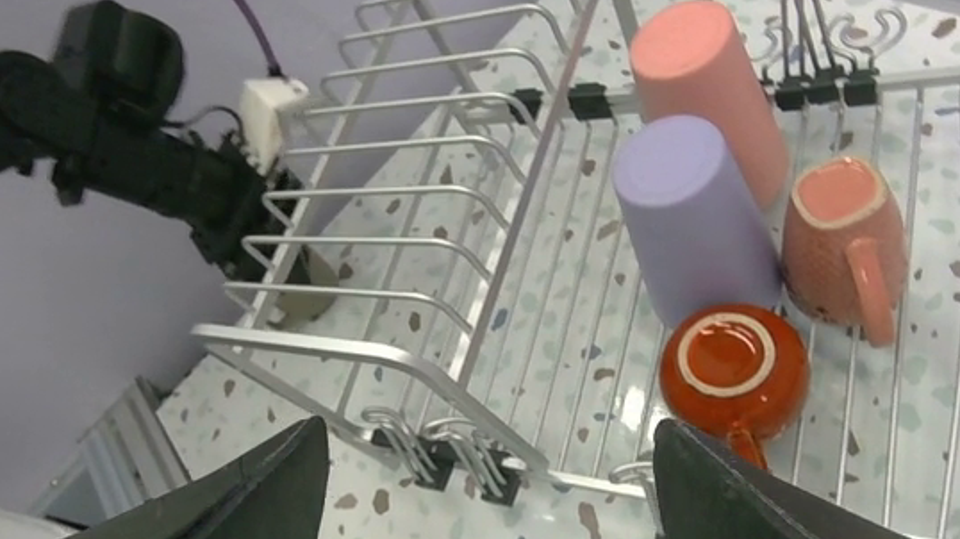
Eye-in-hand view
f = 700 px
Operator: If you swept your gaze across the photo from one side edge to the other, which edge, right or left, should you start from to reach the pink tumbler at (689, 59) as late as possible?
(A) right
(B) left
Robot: (B)
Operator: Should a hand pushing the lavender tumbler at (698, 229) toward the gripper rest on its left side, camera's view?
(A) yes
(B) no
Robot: (B)
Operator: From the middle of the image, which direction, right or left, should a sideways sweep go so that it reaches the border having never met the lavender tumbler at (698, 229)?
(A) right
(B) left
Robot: (B)
